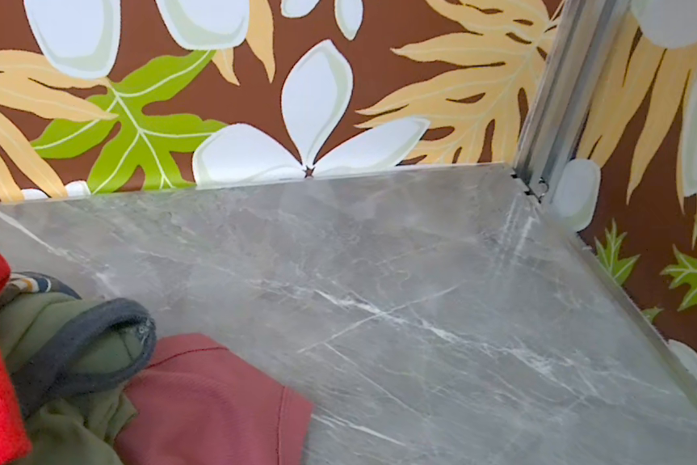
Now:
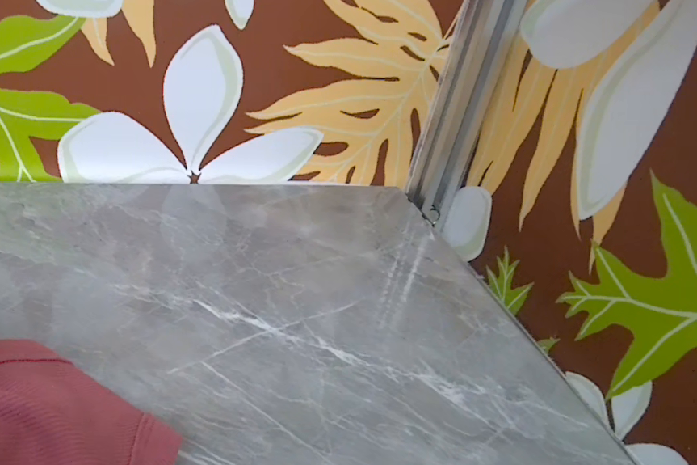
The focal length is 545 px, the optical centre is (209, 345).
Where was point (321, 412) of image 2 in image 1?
[424, 382]
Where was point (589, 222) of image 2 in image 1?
[694, 199]
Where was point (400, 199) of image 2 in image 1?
[506, 177]
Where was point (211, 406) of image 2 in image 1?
[333, 378]
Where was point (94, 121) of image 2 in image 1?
[223, 133]
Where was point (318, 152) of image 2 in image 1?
[425, 137]
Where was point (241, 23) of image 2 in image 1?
[350, 35]
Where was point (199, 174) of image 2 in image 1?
[313, 168]
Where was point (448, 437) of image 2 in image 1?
[534, 403]
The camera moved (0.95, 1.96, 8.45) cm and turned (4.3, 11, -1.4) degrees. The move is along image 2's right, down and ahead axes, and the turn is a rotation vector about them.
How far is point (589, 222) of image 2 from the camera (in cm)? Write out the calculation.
Same point in image 1: (694, 199)
Lens distortion: small, but non-square pixels can throw off triangulation
Estimated depth ≈ 36.5 cm
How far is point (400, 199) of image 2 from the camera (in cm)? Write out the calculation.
Same point in image 1: (506, 177)
Lens distortion: small, but non-square pixels can throw off triangulation
Estimated depth ≈ 46.6 cm
